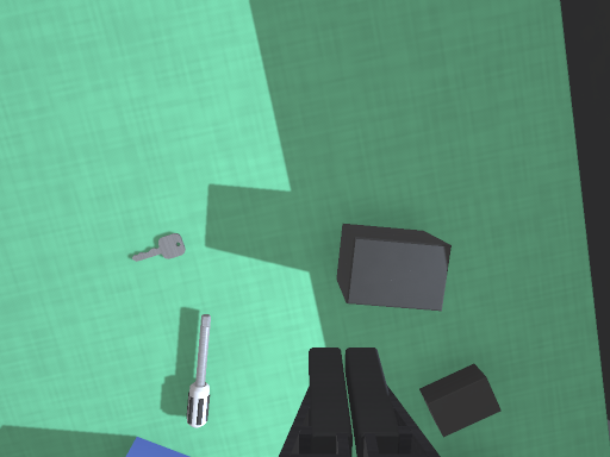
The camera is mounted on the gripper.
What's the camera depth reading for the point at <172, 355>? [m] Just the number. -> 0.426
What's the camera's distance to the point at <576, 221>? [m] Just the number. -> 0.421
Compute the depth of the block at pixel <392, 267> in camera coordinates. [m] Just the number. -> 0.344
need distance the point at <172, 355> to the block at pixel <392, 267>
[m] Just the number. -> 0.234
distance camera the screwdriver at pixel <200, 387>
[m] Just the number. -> 0.415
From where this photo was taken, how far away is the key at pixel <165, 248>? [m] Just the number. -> 0.406
